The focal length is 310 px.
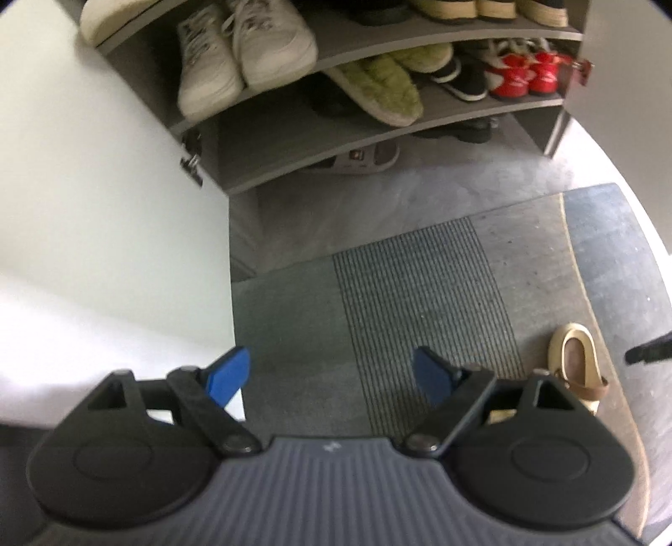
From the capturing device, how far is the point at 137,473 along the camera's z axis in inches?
1.71

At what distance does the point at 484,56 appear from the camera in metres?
0.417

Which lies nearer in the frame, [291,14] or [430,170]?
[291,14]

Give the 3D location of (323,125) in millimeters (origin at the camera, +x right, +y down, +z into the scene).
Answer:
(-22, -292, 539)

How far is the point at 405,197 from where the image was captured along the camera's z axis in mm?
652

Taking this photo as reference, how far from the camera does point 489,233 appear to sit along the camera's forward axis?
582 mm

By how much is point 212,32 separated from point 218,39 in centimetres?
1.9

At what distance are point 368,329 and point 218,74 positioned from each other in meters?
0.493

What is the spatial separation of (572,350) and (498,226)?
0.971ft

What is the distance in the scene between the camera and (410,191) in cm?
65.6

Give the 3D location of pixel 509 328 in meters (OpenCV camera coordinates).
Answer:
(0.326, 0.091, 0.512)

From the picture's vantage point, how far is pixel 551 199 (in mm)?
562

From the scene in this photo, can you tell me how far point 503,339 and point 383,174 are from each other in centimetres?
44.2

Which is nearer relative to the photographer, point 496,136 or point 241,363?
point 241,363

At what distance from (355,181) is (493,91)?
374 mm

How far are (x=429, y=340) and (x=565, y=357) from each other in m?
0.266

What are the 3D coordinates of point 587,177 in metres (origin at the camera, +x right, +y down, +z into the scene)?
(0.627, -0.255, 0.551)

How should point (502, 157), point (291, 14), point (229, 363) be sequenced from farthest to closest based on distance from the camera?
point (502, 157), point (291, 14), point (229, 363)

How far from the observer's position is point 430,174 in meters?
0.658

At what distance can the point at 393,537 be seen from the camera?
0.116ft

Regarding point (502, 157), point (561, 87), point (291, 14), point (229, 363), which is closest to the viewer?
point (229, 363)

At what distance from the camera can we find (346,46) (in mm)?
346

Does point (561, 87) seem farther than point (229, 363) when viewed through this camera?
Yes
